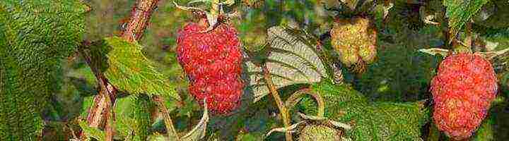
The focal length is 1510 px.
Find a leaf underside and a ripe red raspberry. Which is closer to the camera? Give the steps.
Leaf underside: pixel (287, 61), depth ≈ 49.9 cm
Ripe red raspberry: pixel (212, 65), depth ≈ 38.3 cm
Compare the depths: 38.3 < 49.9
Answer: ripe red raspberry
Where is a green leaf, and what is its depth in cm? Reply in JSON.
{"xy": [130, 68], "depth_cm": 40.3}
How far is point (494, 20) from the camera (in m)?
0.460
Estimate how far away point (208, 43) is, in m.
0.385
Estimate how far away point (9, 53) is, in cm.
35.2
